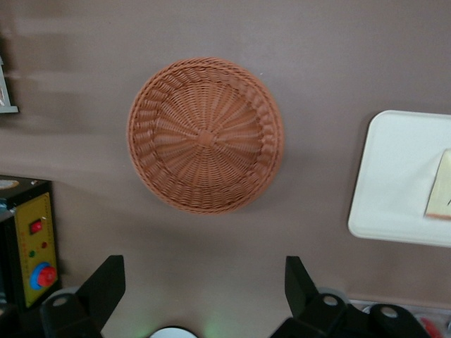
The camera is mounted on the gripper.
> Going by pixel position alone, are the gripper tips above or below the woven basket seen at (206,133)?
below
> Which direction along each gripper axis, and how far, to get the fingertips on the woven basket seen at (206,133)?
left by 2.8 centimetres, up by 6.6 centimetres and forward by 39.8 centimetres
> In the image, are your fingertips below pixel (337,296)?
no
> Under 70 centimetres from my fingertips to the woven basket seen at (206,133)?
yes
